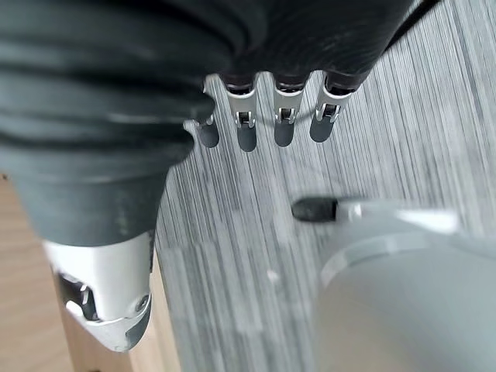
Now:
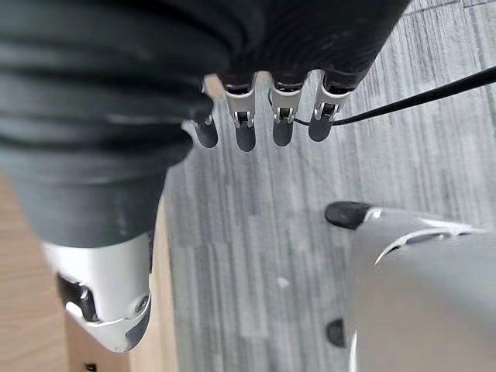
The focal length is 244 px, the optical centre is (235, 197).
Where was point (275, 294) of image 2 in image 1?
[266, 288]
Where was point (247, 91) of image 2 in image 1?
on the gripper
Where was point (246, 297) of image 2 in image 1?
[238, 294]
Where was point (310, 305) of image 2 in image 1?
[301, 296]
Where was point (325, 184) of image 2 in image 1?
[305, 174]
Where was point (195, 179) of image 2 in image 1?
[176, 180]
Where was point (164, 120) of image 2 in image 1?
on the gripper
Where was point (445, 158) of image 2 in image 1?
[424, 136]
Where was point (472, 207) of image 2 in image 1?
[455, 184]
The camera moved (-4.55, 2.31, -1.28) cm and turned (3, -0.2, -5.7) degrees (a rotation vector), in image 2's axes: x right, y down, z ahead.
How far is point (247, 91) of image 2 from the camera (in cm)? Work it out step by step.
In image 1: it moves with the camera, so can't triangulate
Depth by eye ~ 12.3 cm
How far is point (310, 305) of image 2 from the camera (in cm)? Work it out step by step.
In image 1: (301, 296)
Lens distortion: small
With the camera's turn undone = (301, 296) rotated by (-3, 0.2, 5.7) degrees = (292, 318)
Parallax in x = 292 - 310 = -18 px
Pixels from centre = 292 - 235 = 57 px
Depth = (focal length * move right - pixels from centre * move ahead) / parallax = (244 * (-4.55) - 57 * (-1.28)) / (-18) = (-1110.2 - (-72.96)) / (-18) = -1037.24 / (-18) = 57.6 cm
